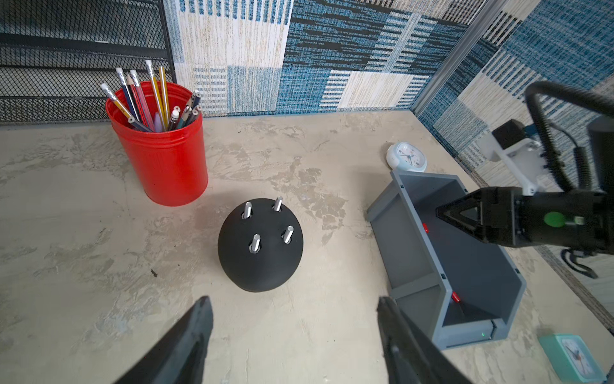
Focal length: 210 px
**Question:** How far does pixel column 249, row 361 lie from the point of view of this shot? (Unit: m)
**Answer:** 0.273 meters

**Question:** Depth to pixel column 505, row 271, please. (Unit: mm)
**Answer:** 342 millimeters

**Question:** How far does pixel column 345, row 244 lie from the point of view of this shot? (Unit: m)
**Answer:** 0.404 meters

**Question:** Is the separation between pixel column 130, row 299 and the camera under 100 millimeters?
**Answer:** No

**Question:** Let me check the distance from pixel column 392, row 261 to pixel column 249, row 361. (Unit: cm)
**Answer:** 26.4 centimeters

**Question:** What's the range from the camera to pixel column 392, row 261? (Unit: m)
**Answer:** 0.378 meters

